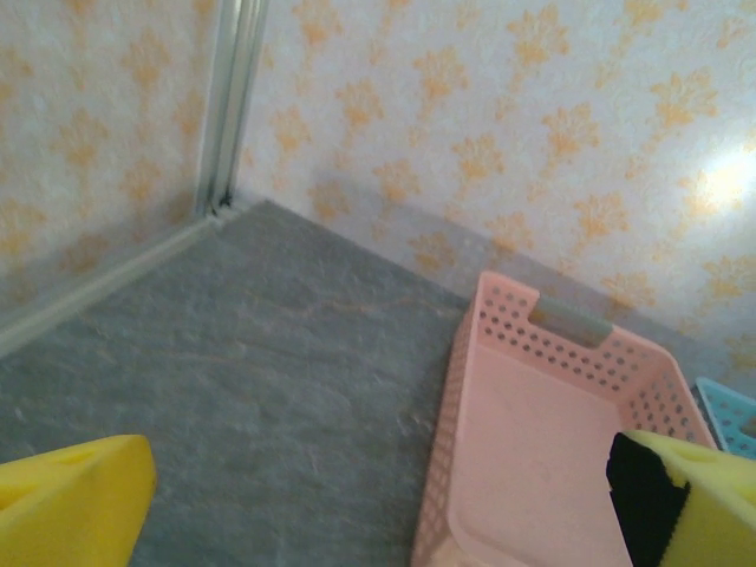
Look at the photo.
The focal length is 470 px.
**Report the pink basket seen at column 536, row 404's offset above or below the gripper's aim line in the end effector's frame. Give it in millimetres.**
232 millimetres down

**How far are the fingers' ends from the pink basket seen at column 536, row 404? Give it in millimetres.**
403 millimetres

